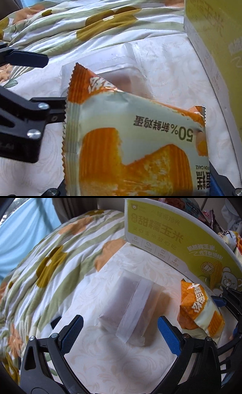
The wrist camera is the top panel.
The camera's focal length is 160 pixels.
what is distance of the orange cake packet at (134, 162) to the camera
I need it in inches. Digits only.
=> 2.6
Say the depth of pixel (79, 98). I need it in inches. Digits only.
=> 3.2
Guess how far pixel (63, 0) is from the lens. I need it in inches. Digits only.
=> 39.4
hey which is further back, pixel (203, 157) or pixel (122, 14)
=> pixel (122, 14)
For pixel (47, 25) and pixel (237, 178), whose distance to the camera is larger?
=> pixel (47, 25)
Give the 3D distance separating pixel (63, 0) and the orange cake packet at (134, 162). I need it in inches. Digits only.
=> 51.7
Quick sanity check: pixel (184, 21) more than 7 inches out from the camera? Return a boolean.
=> True
